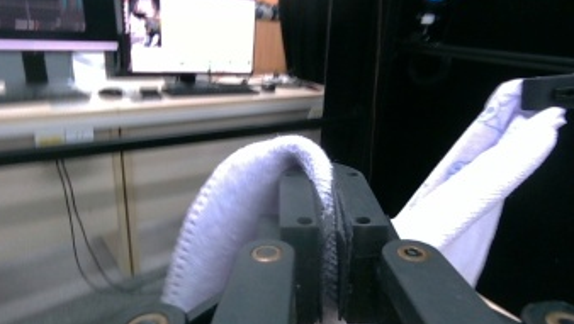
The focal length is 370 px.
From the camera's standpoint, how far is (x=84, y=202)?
1337mm

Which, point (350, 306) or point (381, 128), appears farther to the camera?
point (381, 128)

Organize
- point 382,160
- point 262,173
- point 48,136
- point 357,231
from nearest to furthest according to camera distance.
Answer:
point 357,231
point 262,173
point 48,136
point 382,160

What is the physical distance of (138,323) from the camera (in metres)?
0.05

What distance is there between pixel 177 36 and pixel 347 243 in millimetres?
1727

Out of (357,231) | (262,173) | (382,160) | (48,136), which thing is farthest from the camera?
(382,160)

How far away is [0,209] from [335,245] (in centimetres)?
143.2

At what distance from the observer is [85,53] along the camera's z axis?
1.52 m

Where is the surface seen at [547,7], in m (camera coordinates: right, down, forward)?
(0.749, -0.444, 1.070)

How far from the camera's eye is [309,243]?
0.255 ft

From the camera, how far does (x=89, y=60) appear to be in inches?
64.88

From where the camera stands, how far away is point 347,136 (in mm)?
1585

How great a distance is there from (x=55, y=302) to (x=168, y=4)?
1280 mm

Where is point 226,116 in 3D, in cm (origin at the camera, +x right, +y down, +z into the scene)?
(-25.4, -19.2, 155.6)

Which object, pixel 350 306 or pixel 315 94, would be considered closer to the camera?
pixel 350 306

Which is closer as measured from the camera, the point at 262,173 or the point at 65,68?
the point at 262,173

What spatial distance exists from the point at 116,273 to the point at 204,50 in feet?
3.51

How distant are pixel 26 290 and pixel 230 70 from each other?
1273mm

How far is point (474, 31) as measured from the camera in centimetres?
124.1

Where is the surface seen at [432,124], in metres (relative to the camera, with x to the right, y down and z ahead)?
(0.530, -0.136, 1.353)

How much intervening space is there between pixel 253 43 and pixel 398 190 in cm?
98.7

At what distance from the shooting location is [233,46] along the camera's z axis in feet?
5.83

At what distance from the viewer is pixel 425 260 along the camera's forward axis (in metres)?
0.07
